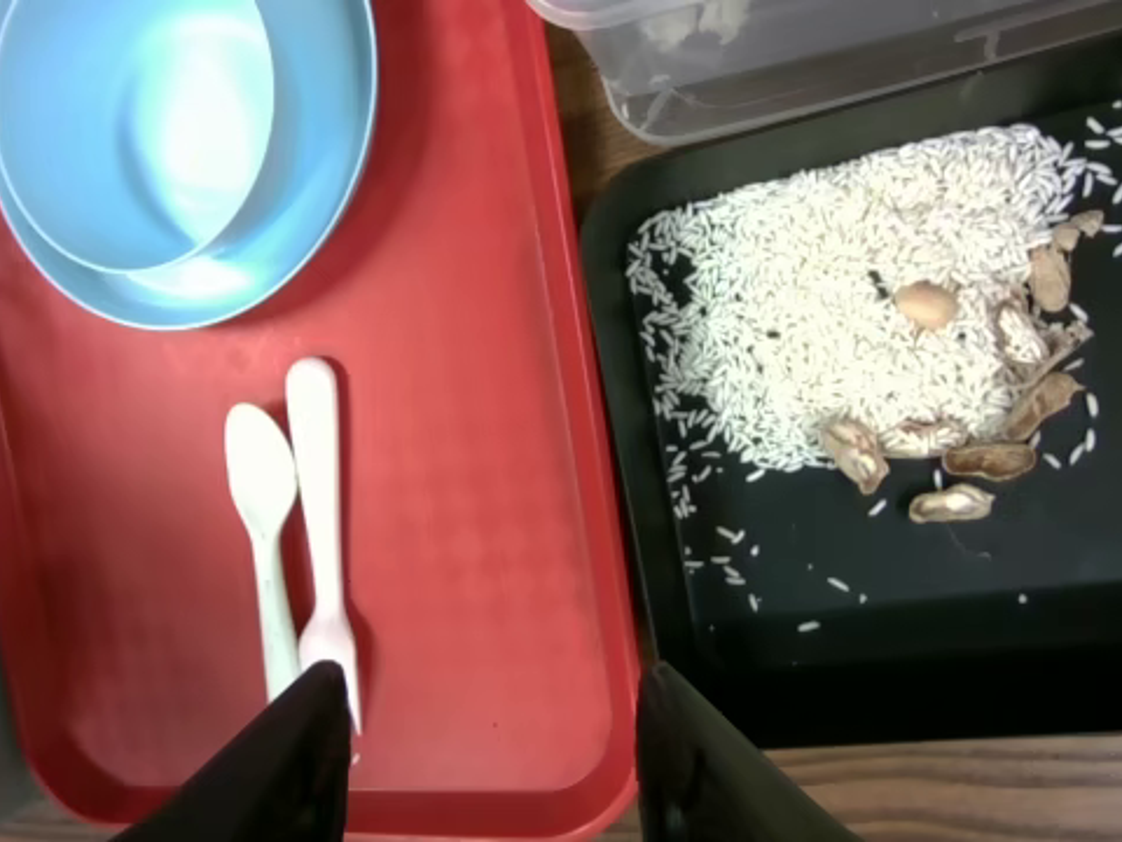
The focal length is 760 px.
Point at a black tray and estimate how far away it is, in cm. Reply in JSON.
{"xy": [1036, 630], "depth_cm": 24.5}
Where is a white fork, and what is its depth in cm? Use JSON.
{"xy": [314, 396], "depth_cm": 30.4}
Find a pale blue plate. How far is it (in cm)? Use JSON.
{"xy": [188, 295], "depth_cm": 31.5}
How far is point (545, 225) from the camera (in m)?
0.273
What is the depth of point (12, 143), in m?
0.322
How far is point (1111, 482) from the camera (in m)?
0.234
